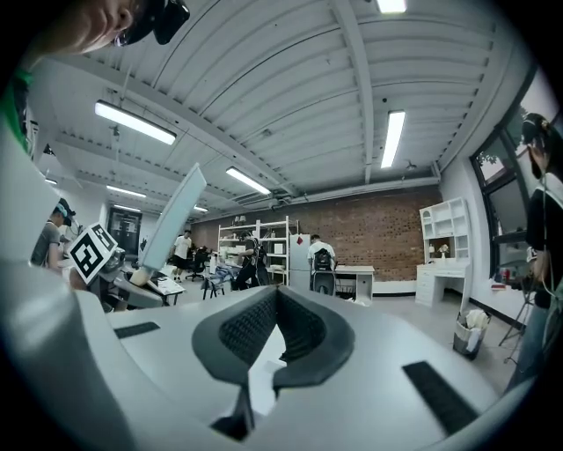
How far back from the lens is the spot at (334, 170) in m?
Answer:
about 2.84 m
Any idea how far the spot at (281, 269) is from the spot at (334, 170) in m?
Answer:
about 2.76 m
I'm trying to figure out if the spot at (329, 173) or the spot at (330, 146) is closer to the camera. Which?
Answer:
the spot at (330, 146)
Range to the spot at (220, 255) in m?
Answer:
about 4.61 m
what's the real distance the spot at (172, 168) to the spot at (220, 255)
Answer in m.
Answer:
about 3.27 m
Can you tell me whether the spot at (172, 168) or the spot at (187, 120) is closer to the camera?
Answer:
the spot at (187, 120)
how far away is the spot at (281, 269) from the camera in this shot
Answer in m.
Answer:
about 3.33 m
